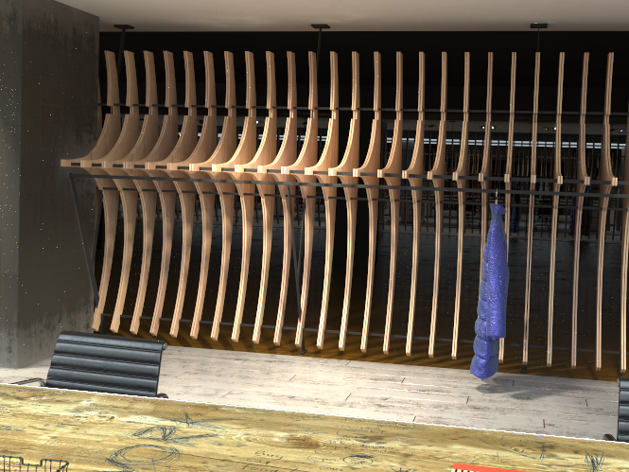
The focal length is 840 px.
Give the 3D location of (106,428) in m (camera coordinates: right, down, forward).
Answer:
(-0.62, 0.58, 2.56)

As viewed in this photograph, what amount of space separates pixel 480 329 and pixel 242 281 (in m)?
2.22

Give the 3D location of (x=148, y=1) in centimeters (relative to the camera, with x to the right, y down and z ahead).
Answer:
(-127, -179, 638)

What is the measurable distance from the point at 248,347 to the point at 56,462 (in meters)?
5.03

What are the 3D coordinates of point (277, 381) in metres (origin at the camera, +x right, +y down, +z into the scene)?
(-0.26, 1.05, 6.12)

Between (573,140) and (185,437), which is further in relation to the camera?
(573,140)

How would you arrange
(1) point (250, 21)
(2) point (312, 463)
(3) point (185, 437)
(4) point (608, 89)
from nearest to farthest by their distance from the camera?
1. (2) point (312, 463)
2. (3) point (185, 437)
3. (4) point (608, 89)
4. (1) point (250, 21)

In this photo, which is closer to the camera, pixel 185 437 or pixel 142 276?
pixel 185 437

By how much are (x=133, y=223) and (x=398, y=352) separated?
8.56ft

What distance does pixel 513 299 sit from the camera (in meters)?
10.5

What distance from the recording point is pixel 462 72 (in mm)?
11159

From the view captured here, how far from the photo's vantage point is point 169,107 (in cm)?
731

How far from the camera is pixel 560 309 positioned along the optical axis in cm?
976

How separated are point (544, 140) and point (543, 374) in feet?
23.7

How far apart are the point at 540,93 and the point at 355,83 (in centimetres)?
667

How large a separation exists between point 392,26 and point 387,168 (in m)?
1.46

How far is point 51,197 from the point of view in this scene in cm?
662

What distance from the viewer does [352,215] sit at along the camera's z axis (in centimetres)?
695

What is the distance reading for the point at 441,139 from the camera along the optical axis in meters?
6.63

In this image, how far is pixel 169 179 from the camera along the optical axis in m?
6.63

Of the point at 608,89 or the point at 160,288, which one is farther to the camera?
the point at 160,288

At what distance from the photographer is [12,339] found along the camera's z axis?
20.7ft

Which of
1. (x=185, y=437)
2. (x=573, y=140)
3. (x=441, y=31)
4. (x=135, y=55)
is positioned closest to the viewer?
(x=185, y=437)
